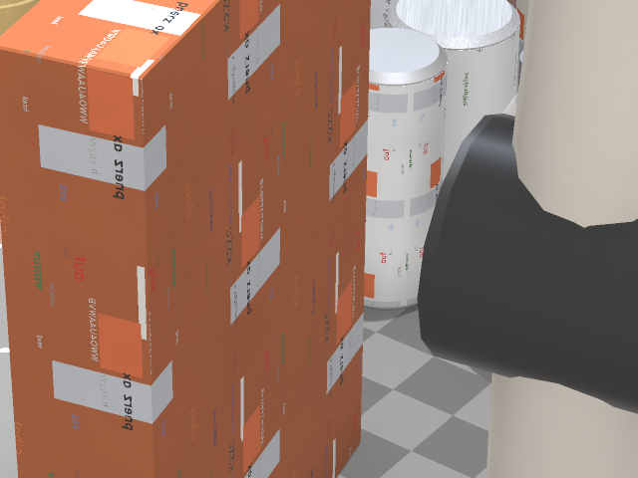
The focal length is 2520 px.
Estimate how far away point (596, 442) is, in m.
0.928
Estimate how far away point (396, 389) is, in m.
1.188
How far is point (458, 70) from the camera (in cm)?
123.3
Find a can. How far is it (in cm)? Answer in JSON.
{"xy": [402, 161], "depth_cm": 119.4}
